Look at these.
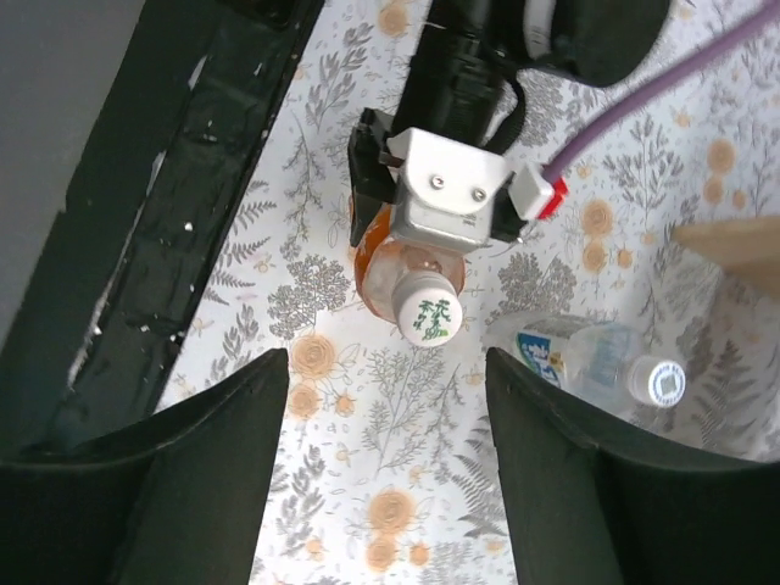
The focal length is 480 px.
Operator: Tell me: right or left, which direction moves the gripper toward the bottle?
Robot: Right
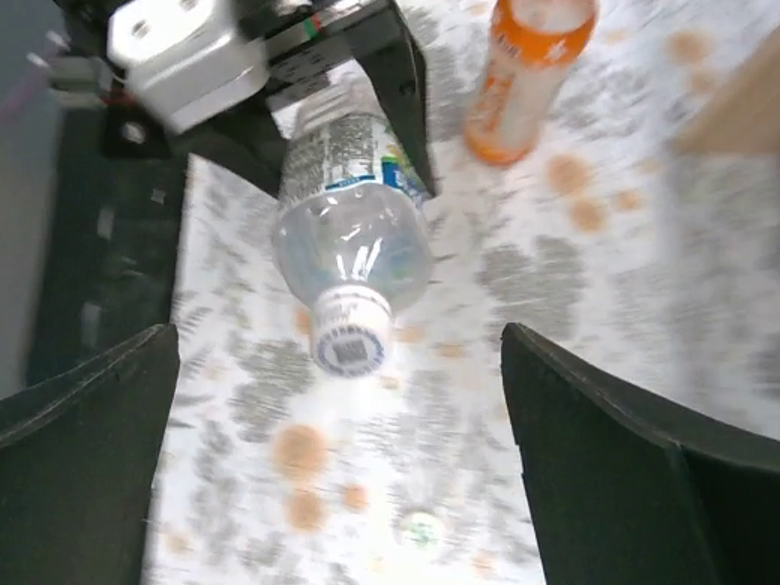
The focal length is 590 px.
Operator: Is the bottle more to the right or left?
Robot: Right
